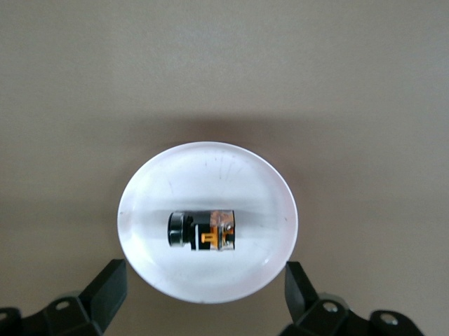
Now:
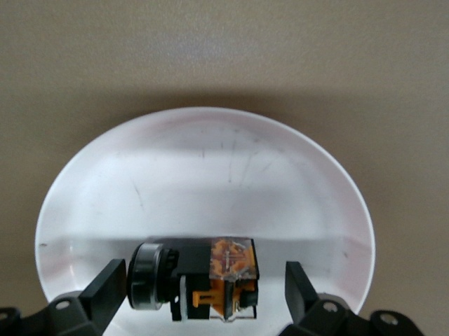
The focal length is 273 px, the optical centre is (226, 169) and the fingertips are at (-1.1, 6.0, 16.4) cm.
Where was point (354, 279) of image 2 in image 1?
[289, 232]
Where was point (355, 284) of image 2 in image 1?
[289, 235]
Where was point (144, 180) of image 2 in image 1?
[174, 178]
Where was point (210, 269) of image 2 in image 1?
[210, 222]
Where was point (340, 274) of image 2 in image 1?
[283, 230]
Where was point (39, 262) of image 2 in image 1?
[119, 222]
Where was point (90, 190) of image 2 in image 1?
[145, 184]
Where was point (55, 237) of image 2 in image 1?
[126, 209]
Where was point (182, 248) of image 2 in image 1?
[194, 214]
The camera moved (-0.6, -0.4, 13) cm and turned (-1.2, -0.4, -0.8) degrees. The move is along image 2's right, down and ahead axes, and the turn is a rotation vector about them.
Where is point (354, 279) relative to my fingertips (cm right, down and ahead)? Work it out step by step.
Same point in image 1: (289, 232)
Lens distortion: small
Corrected for the turn = (289, 232) rotated by (1.2, 0.4, 0.8) degrees = (290, 227)
Parallax in x = 290 - 354 = -64 px
Pixels from centre = 290 - 226 = 64 px
Depth = (focal length × move right - pixels from centre × move ahead) / parallax = (273 × (-0.6) - 64 × 13) / (-64) = (-163.8 - 832) / (-64) = -995.8 / (-64) = 15.6 cm
Right of the camera = (x - centre x) × depth / focal length = (354 - 226) × 15.6 / 273 = 7.3 cm
Down from the camera = (y - centre y) × depth / focal length = (279 - 169) × 15.6 / 273 = 6.3 cm
From the fingertips = (right, down, depth) - fingertips = (7.3, 6.3, 15.6) - (-1.1, 6.0, 16.4) = (8.4, 0.3, -0.8) cm
Between the fingers? no
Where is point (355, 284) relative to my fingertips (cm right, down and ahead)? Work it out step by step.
Same point in image 1: (289, 235)
Lens distortion: small
Corrected for the turn = (289, 235) rotated by (1.2, 0.4, 0.8) degrees = (290, 230)
Parallax in x = 290 - 355 = -65 px
Pixels from centre = 290 - 226 = 64 px
Depth = (focal length × move right - pixels from centre × move ahead) / parallax = (273 × (-0.6) - 64 × 13) / (-65) = (-163.8 - 832) / (-65) = -995.8 / (-65) = 15.3 cm
Right of the camera ≈ 7.3 cm
Down from the camera ≈ 6.6 cm
From the fingertips = (right, down, depth) - fingertips = (7.3, 6.6, 15.3) - (-1.1, 6.0, 16.4) = (8.4, 0.6, -1.1) cm
Between the fingers? no
